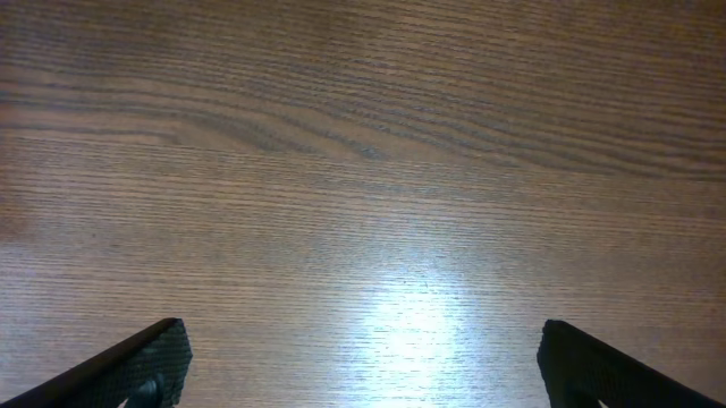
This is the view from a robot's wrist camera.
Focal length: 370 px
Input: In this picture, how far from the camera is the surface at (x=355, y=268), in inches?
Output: I'd estimate 8.0 in.
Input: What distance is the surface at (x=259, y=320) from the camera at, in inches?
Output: I'd estimate 8.1 in.
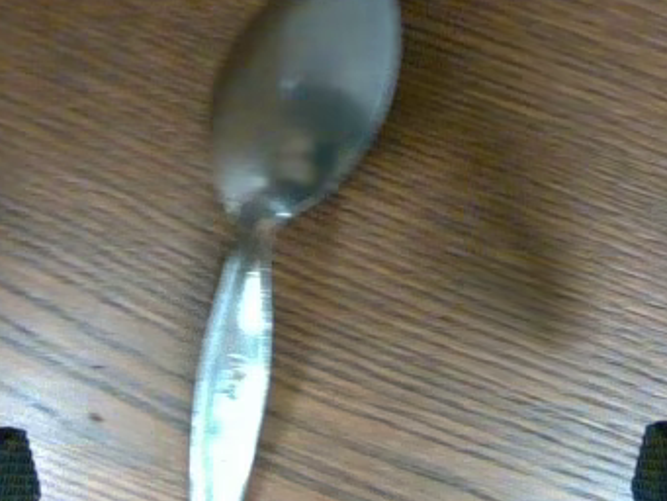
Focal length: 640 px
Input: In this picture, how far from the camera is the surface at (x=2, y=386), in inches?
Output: I'd estimate 5.2 in.
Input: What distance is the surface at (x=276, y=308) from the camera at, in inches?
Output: I'd estimate 4.7 in.
